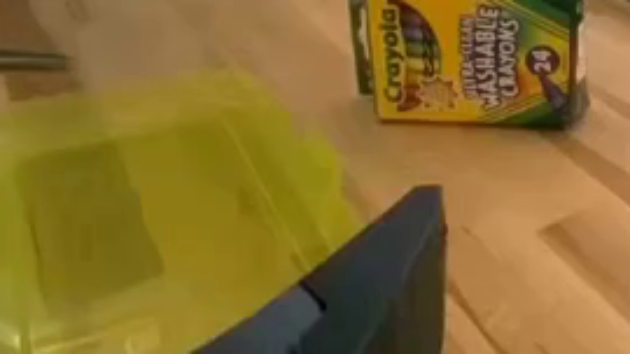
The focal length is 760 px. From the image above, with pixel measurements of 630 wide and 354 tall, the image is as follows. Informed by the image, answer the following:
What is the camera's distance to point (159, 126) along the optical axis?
0.416m

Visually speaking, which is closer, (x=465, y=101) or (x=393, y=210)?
(x=393, y=210)

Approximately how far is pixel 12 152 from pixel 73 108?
1.43 inches

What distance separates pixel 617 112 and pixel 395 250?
318mm

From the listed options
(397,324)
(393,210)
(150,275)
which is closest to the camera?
(397,324)

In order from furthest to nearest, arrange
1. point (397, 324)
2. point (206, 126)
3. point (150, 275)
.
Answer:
point (206, 126), point (150, 275), point (397, 324)

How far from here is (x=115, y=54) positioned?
1.633 ft

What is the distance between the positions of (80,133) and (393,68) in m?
0.162

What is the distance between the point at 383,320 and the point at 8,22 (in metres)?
0.548

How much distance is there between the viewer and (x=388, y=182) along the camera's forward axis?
35.0 centimetres

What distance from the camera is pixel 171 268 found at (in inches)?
12.91

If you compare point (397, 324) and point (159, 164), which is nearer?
point (397, 324)

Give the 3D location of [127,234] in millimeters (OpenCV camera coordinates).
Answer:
(-76, 23, 351)

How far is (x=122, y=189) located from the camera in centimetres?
37.8

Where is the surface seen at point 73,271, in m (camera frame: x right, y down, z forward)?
(-0.093, 0.036, 0.337)

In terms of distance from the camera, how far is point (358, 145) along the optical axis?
0.378 m

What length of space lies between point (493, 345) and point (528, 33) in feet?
0.486

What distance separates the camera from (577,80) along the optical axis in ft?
1.136

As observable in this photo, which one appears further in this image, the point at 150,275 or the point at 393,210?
the point at 150,275

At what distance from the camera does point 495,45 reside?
0.345 meters

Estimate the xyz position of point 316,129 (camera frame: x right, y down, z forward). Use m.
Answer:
(0.002, -0.025, 0.395)

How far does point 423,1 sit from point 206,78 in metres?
0.149

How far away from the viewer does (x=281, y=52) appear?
472mm
